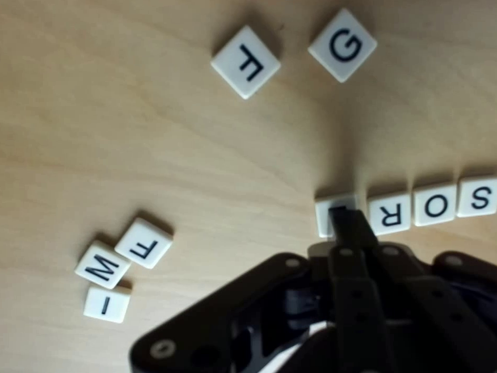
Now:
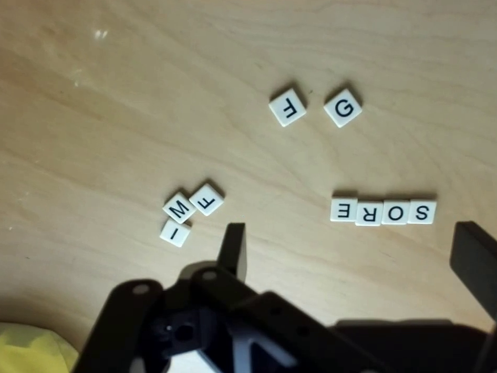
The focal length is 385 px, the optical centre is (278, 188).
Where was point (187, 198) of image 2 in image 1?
[111, 248]
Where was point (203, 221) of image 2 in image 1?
[148, 277]
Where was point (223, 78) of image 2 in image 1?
[118, 28]
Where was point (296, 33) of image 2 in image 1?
out of view
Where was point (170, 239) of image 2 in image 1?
[102, 315]
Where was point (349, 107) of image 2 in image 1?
[353, 42]
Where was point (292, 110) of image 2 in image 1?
[255, 66]
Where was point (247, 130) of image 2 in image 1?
[184, 116]
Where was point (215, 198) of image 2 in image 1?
[158, 239]
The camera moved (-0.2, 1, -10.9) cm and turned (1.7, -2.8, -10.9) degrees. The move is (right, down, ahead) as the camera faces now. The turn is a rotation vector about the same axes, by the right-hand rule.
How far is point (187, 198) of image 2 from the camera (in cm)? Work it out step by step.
In image 1: (111, 248)
Lens distortion: small
With the camera's turn undone = (111, 248) rotated by (-1.7, 2.8, 10.9) degrees = (123, 228)
Shift in x = 123 − 187 = -64 px
Pixels from centre = 123 − 278 = -155 px
Depth = (focal length × move right − pixels from centre × move ahead) ÷ shift = (385 × (-0.2) − (-155) × (-10.9)) ÷ (-64) = (-77 − 1689.5) ÷ (-64) = -1766.5 ÷ (-64) = 27.6 cm
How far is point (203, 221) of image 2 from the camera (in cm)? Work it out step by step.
In image 1: (148, 277)
Lens distortion: small
With the camera's turn undone = (148, 277) rotated by (-1.7, 2.8, 10.9) degrees = (152, 263)
Shift in x = 152 − 203 = -51 px
Pixels from centre = 152 − 278 = -126 px
Depth = (focal length × move right − pixels from centre × move ahead) ÷ shift = (385 × (-0.2) − (-126) × (-10.9)) ÷ (-51) = (-77 − 1373.4) ÷ (-51) = -1450.4 ÷ (-51) = 28.4 cm
